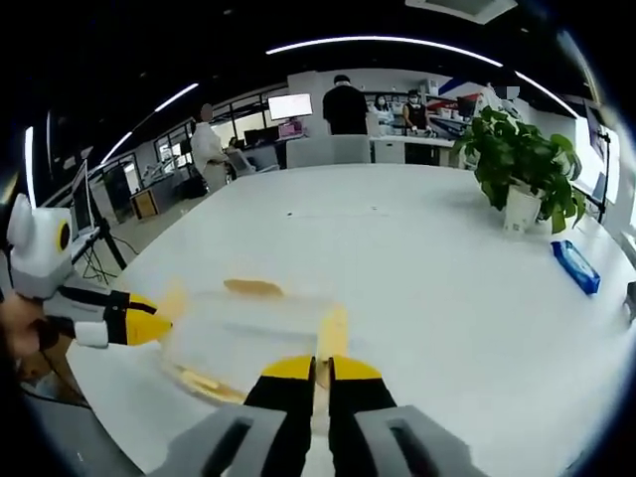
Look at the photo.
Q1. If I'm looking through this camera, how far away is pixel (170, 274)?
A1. 36.0 cm.

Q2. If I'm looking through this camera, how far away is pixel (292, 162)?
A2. 102.9 cm.

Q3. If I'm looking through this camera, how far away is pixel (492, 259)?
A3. 28.4 cm.

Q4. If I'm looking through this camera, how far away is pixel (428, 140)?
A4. 226.8 cm.

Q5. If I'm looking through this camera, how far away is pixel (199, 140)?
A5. 146.1 cm.

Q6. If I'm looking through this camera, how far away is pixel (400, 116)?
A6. 292.2 cm.

